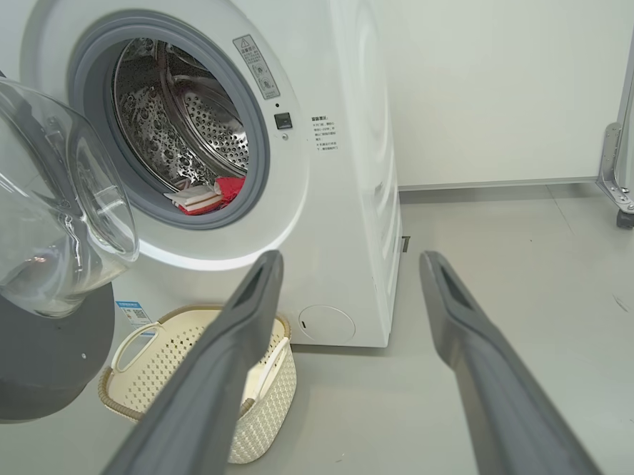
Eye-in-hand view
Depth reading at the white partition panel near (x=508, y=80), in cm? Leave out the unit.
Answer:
84.5
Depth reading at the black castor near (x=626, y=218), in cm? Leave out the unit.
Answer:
82.4
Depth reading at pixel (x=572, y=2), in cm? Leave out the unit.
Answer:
71.0
